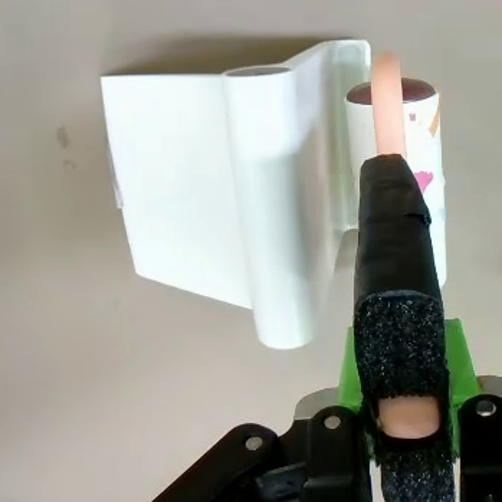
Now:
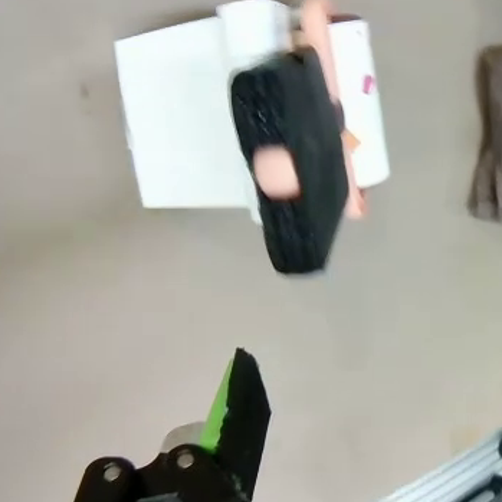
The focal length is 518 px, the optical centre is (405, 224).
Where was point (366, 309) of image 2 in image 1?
hidden
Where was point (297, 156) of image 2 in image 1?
moved
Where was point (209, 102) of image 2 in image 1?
[212, 181]
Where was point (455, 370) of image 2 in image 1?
hidden
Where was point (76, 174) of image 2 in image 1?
[55, 233]
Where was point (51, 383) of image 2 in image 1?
[32, 441]
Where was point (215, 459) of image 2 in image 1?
on the gripper
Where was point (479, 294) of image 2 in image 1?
out of view
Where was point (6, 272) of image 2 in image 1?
out of view
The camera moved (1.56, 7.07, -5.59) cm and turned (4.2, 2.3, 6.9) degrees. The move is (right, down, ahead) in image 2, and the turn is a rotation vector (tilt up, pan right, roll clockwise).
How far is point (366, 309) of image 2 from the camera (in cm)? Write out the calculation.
In image 1: hidden, so can't triangulate
Estimated depth ≈ 41.8 cm
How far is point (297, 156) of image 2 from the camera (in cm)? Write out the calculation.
In image 1: it moved, so can't triangulate
Estimated depth ≈ 18.0 cm
